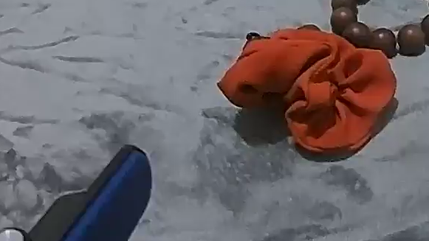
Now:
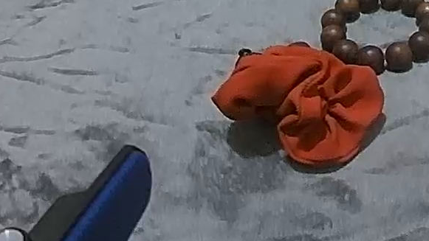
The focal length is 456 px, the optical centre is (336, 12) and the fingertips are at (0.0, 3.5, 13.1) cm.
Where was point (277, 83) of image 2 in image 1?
[284, 69]
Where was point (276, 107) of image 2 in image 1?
[284, 94]
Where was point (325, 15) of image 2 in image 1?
out of view
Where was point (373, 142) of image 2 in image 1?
[385, 129]
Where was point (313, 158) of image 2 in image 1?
[322, 146]
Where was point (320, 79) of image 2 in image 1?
[330, 63]
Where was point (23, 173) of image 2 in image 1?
[28, 164]
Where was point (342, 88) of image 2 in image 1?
[352, 72]
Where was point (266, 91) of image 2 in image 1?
[273, 76]
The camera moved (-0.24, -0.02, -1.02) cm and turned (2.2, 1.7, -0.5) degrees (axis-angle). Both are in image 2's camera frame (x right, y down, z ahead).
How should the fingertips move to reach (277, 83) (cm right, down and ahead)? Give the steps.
Same point in image 1: (284, 69)
Lens distortion: small
Corrected for the turn = (284, 69) rotated by (-2.2, -1.7, 0.5) degrees = (269, 87)
Shift in x = 269 - 277 = -8 px, too small to triangulate
Depth by eye ≈ 23.8 cm
Right of the camera ≈ -3.2 cm
Down from the camera ≈ 3.8 cm
Offset = (right, down, depth) - fingertips = (-3.2, 3.8, 23.8) - (0.0, 3.5, 13.1) = (-3.2, 0.3, 10.7) cm
Between the fingers? no
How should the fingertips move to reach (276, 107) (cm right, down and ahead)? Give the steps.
Same point in image 1: (284, 94)
Lens distortion: small
Corrected for the turn = (284, 94) rotated by (-2.2, -1.7, 0.5) degrees = (269, 112)
Shift in x = 269 - 276 = -7 px, too small to triangulate
Depth by eye ≈ 24.8 cm
Right of the camera ≈ -3.4 cm
Down from the camera ≈ 5.3 cm
Offset = (right, down, depth) - fingertips = (-3.4, 5.3, 24.8) - (0.0, 3.5, 13.1) = (-3.4, 1.8, 11.7) cm
Between the fingers? no
